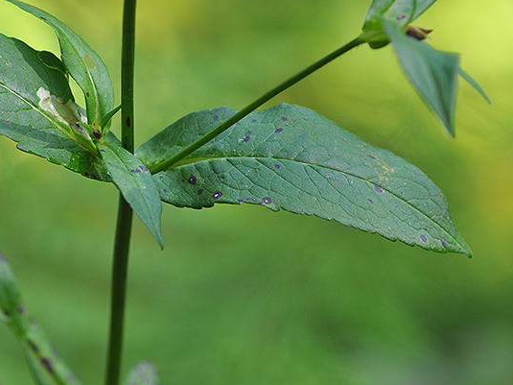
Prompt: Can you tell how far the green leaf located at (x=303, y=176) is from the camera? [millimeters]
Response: 201 mm

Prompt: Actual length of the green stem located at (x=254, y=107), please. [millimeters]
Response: 53 mm

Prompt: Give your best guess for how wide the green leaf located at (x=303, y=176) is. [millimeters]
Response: 22 mm

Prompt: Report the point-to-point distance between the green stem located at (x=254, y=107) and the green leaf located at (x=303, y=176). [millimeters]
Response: 25 mm

